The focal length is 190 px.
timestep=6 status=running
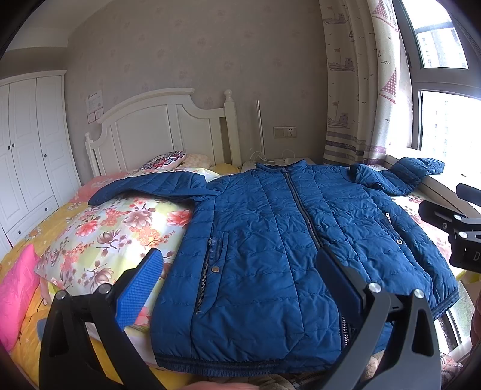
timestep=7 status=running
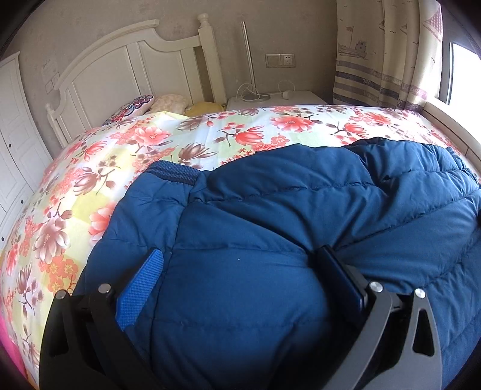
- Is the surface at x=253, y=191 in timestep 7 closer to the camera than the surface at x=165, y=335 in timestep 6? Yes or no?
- Yes
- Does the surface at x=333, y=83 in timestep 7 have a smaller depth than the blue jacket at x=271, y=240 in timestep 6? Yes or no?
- No
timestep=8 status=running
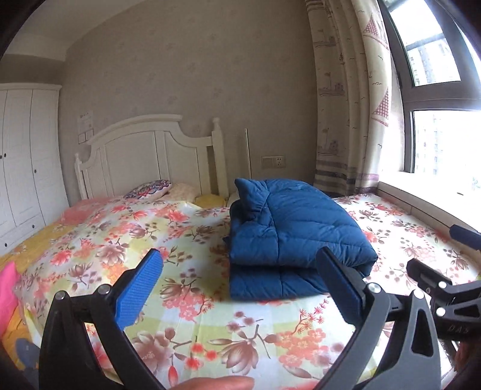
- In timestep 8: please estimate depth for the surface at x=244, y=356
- Around 16.4 cm
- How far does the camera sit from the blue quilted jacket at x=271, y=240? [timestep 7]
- Around 10.5 cm
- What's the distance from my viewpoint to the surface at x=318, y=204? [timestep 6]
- Around 40.0 cm
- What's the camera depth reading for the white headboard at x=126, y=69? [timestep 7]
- Around 75.0 cm
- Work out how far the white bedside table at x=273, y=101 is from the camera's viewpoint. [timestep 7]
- Around 81.6 cm
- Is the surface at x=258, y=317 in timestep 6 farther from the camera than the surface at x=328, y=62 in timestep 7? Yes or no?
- No
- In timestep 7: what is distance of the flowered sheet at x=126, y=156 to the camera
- Around 28.3 cm
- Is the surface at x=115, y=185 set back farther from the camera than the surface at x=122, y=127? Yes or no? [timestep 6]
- No
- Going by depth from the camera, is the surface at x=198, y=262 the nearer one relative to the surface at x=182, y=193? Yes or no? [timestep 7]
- Yes
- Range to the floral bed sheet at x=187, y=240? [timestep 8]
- Around 45.7 cm
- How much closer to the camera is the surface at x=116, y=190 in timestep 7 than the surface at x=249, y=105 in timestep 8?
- 94.5 cm
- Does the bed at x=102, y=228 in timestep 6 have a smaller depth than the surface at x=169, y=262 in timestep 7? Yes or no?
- No
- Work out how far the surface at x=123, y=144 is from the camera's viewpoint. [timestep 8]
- Around 123.9 cm
